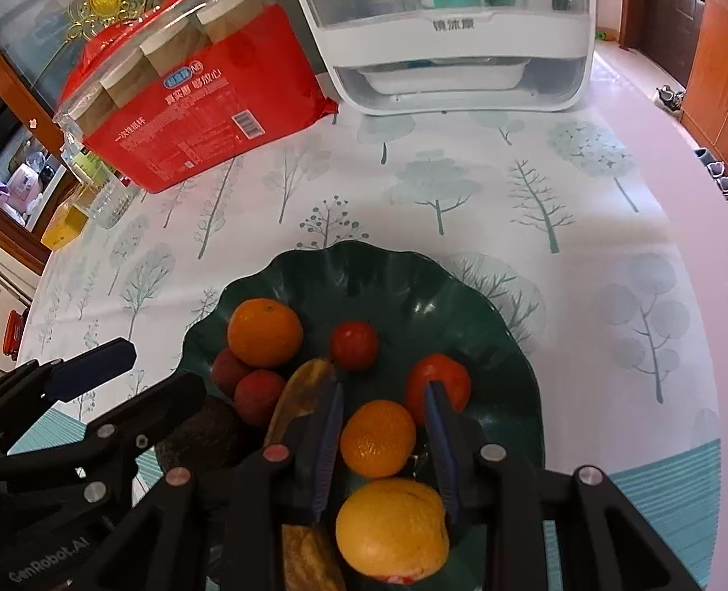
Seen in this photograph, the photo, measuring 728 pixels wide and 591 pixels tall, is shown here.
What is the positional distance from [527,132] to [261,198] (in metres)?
0.26

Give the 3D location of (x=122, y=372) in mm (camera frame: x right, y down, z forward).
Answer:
(-133, 41, 143)

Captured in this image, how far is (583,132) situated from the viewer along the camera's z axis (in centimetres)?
23.2

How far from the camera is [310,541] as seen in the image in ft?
0.42

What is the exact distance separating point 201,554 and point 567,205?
0.900 feet

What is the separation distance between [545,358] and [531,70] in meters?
0.26

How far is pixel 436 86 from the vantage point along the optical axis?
0.27 meters

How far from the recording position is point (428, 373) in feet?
0.51

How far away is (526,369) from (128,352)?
209 millimetres

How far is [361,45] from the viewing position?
220 mm

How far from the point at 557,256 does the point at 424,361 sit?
0.388 feet

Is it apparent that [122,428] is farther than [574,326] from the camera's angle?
No

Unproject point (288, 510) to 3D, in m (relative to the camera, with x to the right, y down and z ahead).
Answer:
(-0.018, 0.050, 0.064)

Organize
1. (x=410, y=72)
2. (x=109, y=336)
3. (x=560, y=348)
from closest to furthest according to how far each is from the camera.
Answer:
(x=560, y=348), (x=410, y=72), (x=109, y=336)

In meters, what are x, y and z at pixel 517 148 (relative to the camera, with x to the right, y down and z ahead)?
(0.130, -0.128, 0.243)

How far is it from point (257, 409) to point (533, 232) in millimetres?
209

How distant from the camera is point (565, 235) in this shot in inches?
7.72

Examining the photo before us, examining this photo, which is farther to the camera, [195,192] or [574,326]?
[195,192]

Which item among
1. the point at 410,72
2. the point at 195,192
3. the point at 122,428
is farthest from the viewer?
the point at 195,192

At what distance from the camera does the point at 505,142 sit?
249mm

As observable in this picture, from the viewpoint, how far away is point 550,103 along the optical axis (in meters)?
0.24

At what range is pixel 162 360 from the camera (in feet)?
0.83

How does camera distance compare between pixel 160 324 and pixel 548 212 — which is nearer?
pixel 548 212
